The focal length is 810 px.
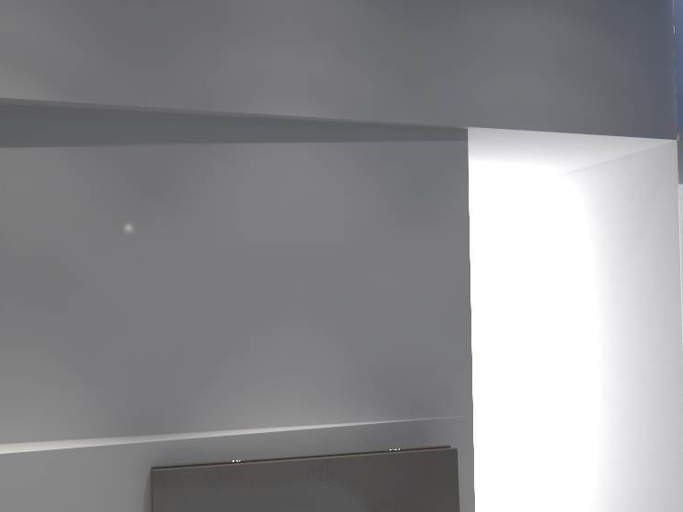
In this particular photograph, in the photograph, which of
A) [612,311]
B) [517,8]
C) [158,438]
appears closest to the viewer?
[158,438]

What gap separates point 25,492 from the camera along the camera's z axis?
2.44 meters

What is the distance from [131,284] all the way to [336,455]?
0.90m

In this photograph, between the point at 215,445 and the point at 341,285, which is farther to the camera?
the point at 341,285

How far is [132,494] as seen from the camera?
8.40ft

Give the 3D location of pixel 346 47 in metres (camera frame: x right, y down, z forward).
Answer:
(0.02, -0.76, 2.94)

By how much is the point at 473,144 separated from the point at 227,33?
116 centimetres

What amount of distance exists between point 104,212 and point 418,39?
4.28 ft

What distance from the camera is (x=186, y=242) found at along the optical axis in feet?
9.17

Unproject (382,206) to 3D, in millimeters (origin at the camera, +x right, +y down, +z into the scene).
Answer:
(154, -183, 2992)

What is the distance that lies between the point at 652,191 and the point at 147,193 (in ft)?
7.09

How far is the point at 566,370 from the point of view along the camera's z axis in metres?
4.19

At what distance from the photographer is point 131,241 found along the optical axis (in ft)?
9.01

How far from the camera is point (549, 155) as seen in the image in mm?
3688

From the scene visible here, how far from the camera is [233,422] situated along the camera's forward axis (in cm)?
280

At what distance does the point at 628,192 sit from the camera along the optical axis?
3680 mm

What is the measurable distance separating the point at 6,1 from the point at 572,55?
2.08m

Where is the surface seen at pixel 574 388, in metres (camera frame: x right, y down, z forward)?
(1.20, 0.68, 4.11)

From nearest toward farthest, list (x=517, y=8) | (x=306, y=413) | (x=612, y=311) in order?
(x=306, y=413), (x=517, y=8), (x=612, y=311)

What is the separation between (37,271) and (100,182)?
36cm

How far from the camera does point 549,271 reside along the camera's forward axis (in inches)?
172
